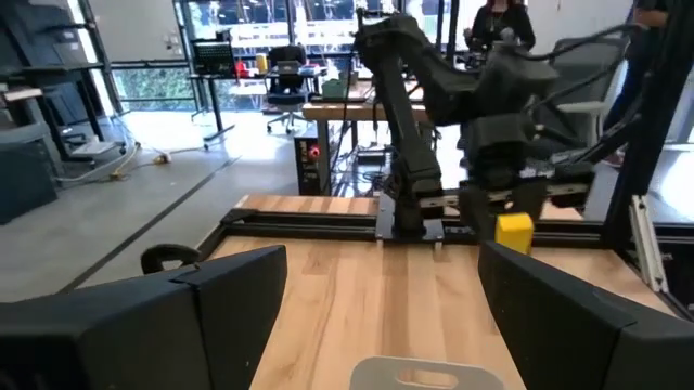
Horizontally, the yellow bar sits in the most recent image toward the right.
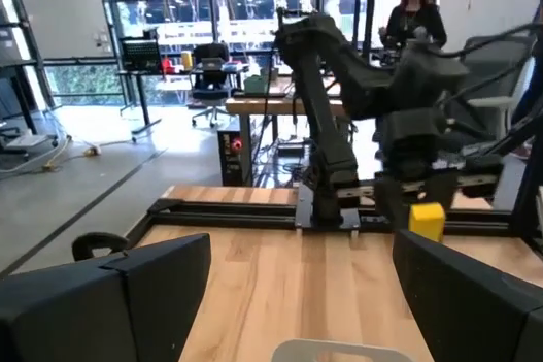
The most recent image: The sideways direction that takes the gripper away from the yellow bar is left.
